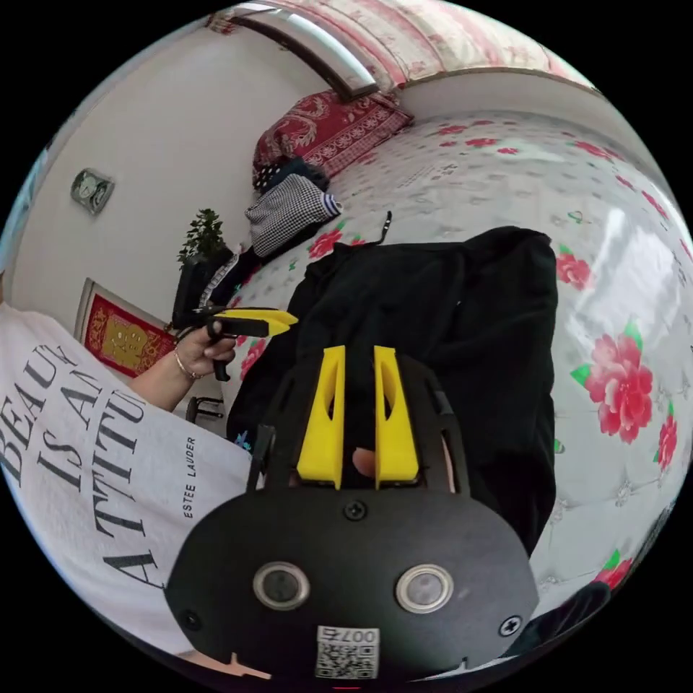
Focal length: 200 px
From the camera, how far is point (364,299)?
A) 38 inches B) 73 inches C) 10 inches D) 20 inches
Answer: C)
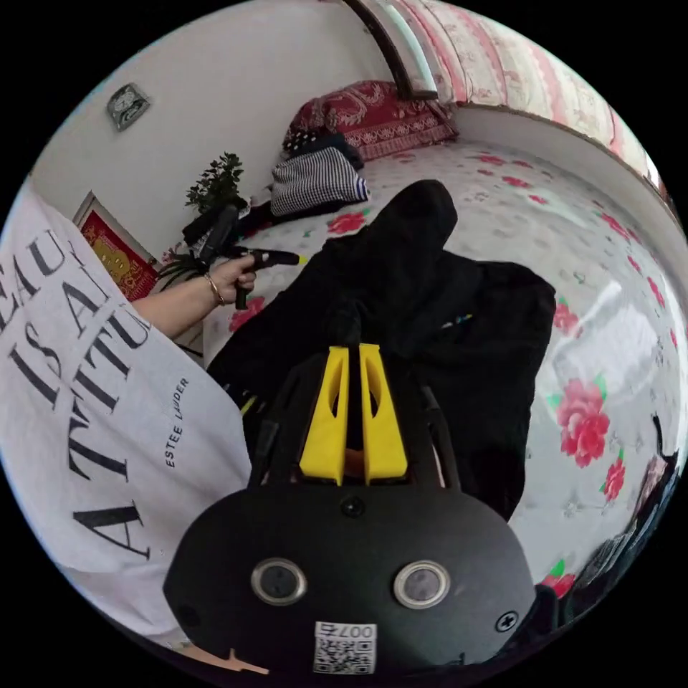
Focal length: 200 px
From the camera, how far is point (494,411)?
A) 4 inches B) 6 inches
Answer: B)
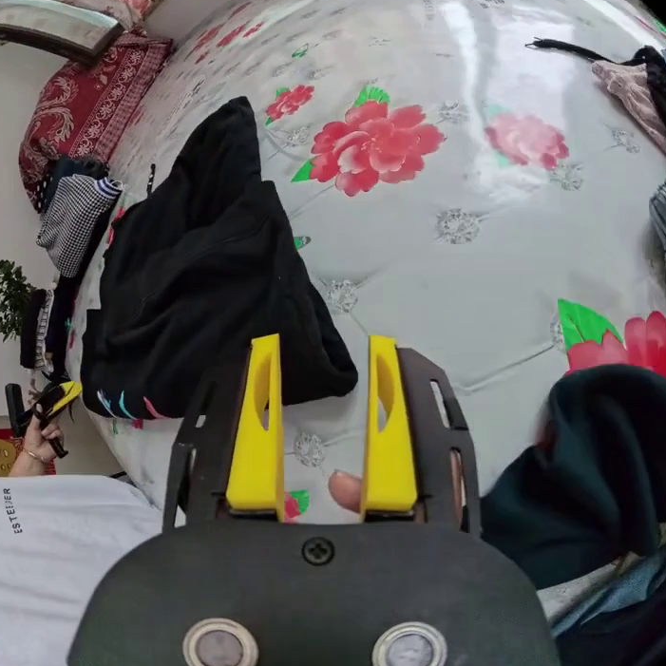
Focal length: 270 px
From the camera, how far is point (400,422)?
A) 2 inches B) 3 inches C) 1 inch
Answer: B)
